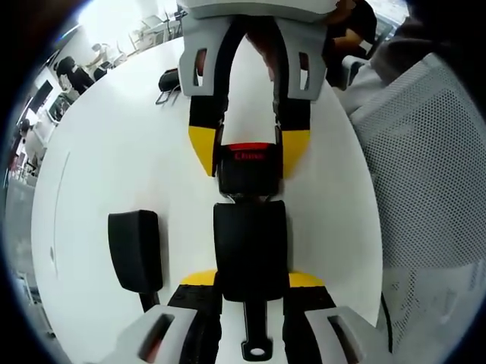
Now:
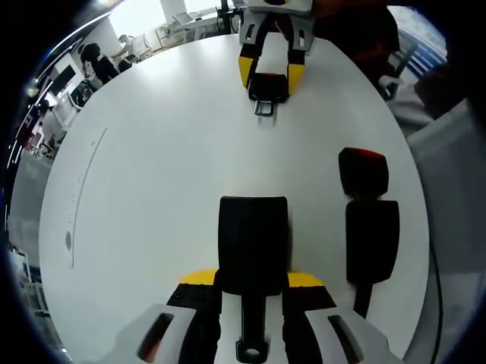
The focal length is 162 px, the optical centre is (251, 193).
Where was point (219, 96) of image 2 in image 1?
[137, 114]
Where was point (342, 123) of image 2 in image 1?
[243, 115]
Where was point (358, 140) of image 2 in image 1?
[260, 131]
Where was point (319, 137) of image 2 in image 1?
hidden
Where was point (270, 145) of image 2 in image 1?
[161, 157]
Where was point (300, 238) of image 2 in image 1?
[176, 246]
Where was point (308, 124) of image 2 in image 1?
hidden
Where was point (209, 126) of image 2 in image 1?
[124, 146]
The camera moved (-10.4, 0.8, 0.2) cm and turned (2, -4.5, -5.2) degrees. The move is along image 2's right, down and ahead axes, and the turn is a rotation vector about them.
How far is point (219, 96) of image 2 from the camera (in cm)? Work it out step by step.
In image 1: (137, 114)
Lens distortion: too large to triangulate
Estimated depth: about 19.8 cm
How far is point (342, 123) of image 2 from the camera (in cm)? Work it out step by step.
In image 1: (243, 115)
Lens distortion: too large to triangulate
Estimated depth: about 17.0 cm
